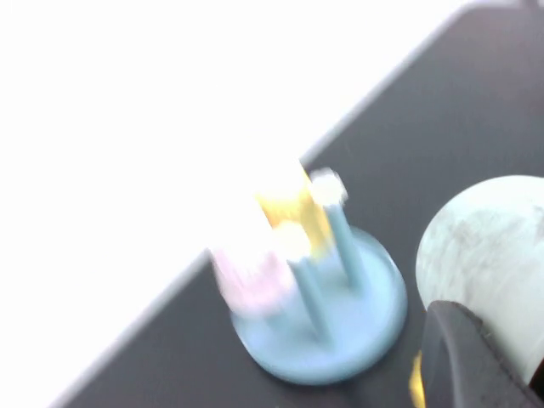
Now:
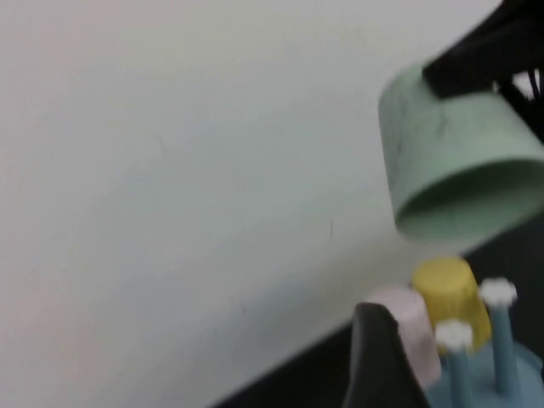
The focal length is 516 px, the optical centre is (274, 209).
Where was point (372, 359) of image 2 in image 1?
on the gripper
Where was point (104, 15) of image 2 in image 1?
out of view
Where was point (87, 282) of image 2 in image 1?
out of view
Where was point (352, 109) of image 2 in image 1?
out of view
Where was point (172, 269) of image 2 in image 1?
out of view
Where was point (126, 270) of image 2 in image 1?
out of view
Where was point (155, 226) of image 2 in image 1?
out of view
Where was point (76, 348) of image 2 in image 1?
out of view
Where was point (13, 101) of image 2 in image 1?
out of view
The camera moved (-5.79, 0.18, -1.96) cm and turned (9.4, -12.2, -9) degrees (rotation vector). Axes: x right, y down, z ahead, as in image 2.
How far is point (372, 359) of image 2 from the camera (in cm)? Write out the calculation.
Same point in image 1: it moves with the camera, so can't triangulate
Estimated depth ≈ 8.5 cm
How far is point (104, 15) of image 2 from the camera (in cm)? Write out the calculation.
Same point in image 1: out of view, so can't triangulate
Estimated depth ≈ 49.3 cm
